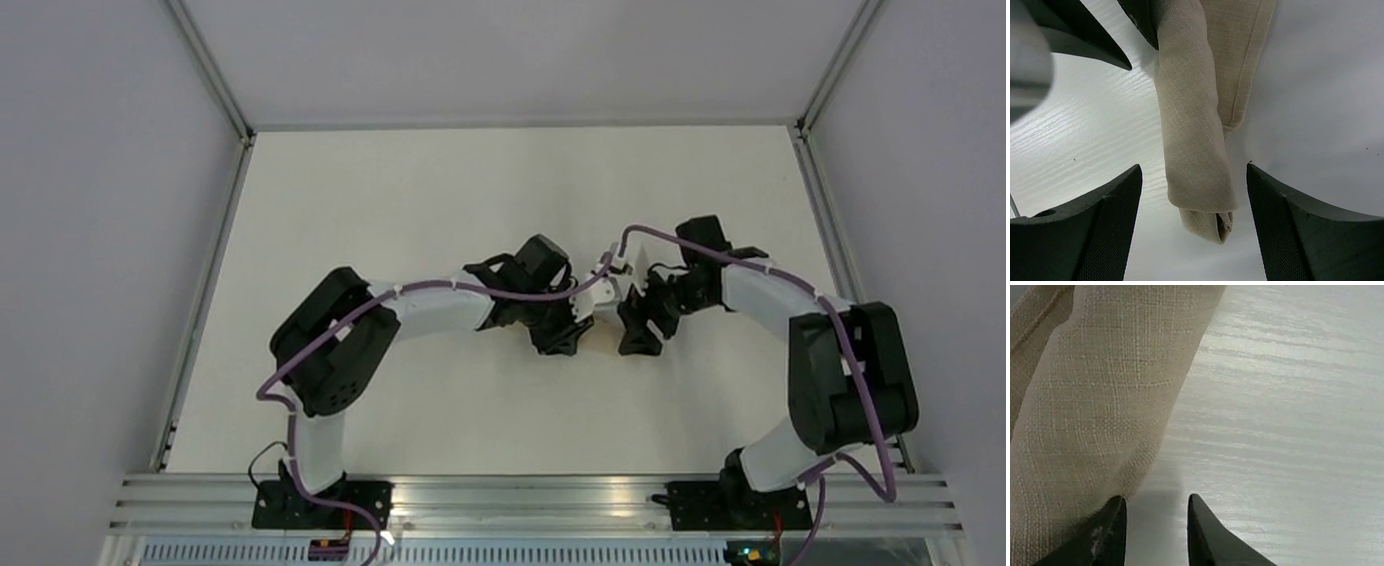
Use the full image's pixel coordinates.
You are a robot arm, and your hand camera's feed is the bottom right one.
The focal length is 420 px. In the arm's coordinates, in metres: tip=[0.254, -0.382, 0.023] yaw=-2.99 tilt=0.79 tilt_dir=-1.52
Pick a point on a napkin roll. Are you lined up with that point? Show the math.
Napkin roll: pixel (1120, 374)
Spot straight below the gripper: (1150, 497)
Error right in the picture ≈ -0.011 m
Error up in the picture ≈ 0.043 m
Picture right, in the arm's axes = (cos(yaw), sin(yaw)) = (cos(-2.99), sin(-2.99)) = (-0.989, -0.151)
Picture up, in the arm's axes = (-sin(yaw), cos(yaw)) = (0.151, -0.989)
Move = error right × picture right + error up × picture up = -0.011 × (-0.989, -0.151) + 0.043 × (0.151, -0.989) = (0.017, -0.041) m
New position = tip + move = (0.254, -0.382) + (0.017, -0.041) = (0.271, -0.423) m
Distance to move = √(0.017² + (-0.041)²) = 0.044 m
Lined up (within 0.02 m)? 0.044 ≥ 0.02, so no
